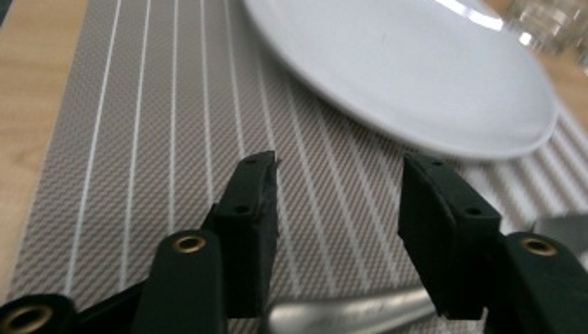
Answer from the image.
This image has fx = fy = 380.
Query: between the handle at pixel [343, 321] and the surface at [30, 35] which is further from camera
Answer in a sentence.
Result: The surface at [30, 35] is farther.
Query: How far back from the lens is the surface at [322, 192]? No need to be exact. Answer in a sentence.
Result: It's 148 mm away.
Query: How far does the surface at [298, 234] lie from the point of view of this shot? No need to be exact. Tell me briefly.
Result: 134 mm from the camera.
